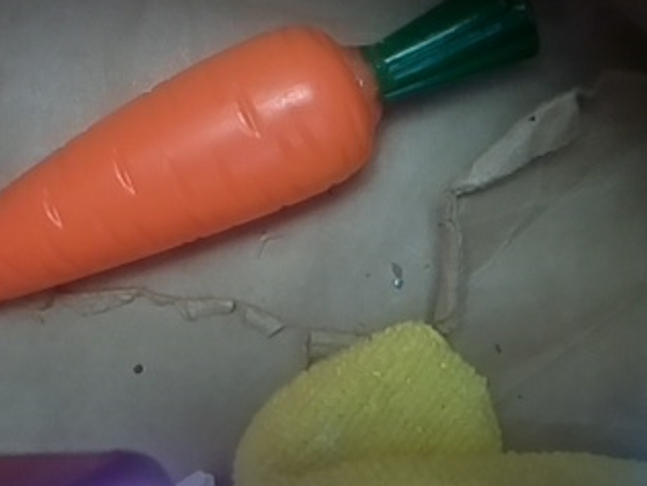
### Say the depth of pixel x=322, y=470.
A. 0.063 m
B. 0.114 m
B

### Say the depth of the orange toy carrot near x=144, y=177.
A. 0.117 m
B. 0.068 m
A

### Say the depth of pixel x=238, y=249.
A. 0.043 m
B. 0.141 m
C. 0.095 m
D. 0.064 m
B

### Say the depth of pixel x=275, y=417.
A. 0.073 m
B. 0.124 m
C. 0.043 m
D. 0.025 m
B

### Say the depth of pixel x=533, y=160.
A. 0.087 m
B. 0.131 m
B

